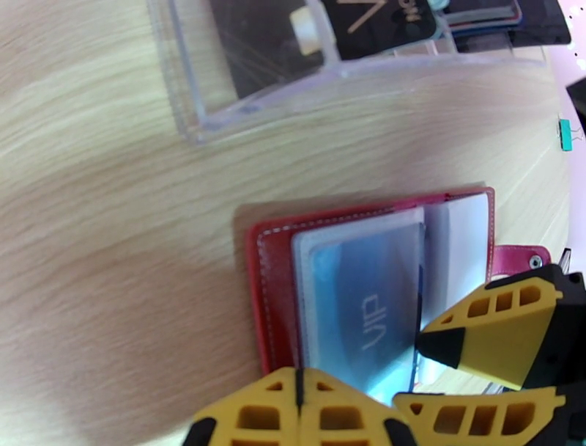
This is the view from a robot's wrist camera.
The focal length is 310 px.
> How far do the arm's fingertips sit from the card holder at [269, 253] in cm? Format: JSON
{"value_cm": 4.2}
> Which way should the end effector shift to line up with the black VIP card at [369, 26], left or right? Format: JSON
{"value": "right"}
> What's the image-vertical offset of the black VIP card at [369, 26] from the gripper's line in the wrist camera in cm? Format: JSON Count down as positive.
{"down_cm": -9.7}
